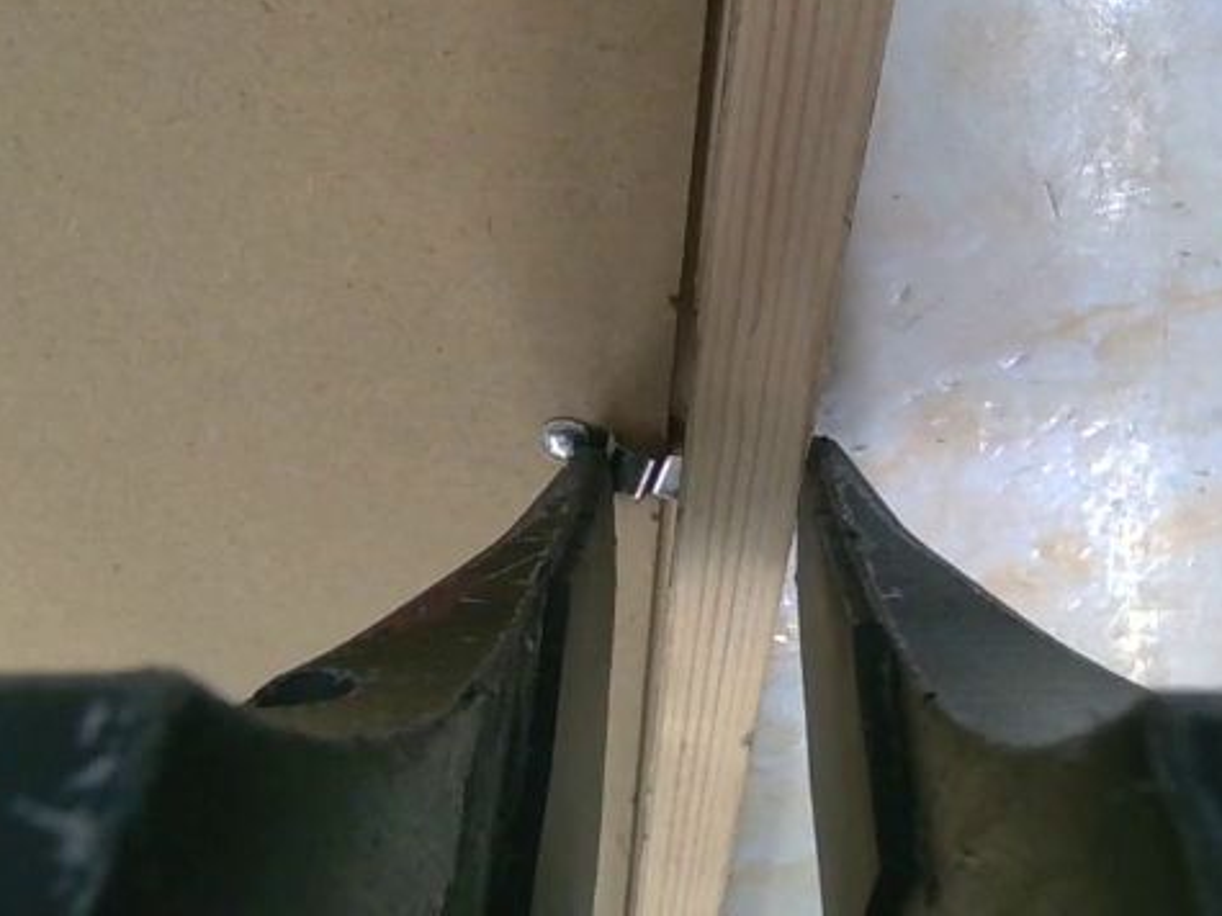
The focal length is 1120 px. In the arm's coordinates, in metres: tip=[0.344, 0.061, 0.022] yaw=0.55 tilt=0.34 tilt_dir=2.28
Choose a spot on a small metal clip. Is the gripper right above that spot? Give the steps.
Small metal clip: pixel (644, 477)
Where the gripper would land: (711, 443)
Offset right in the picture ≈ -0.011 m
Offset up in the picture ≈ -0.010 m
Picture right, in the arm's axes = (cos(yaw), sin(yaw)) = (cos(0.55), sin(0.55)) = (0.853, 0.523)
Picture up, in the arm's axes = (-sin(yaw), cos(yaw)) = (-0.523, 0.853)
Move = offset right * picture right + offset up * picture up = -0.011 * (0.853, 0.523) + (-0.010) * (-0.523, 0.853) = (-0.004, -0.014) m
Target = tip + move = (0.344, 0.061) + (-0.004, -0.014) = (0.340, 0.047) m
Length of the move = sqrt((-0.004)^2 + (-0.014)^2) = 0.015 m
Lined up (within 0.02 m)? 0.015 < 0.02, so yes
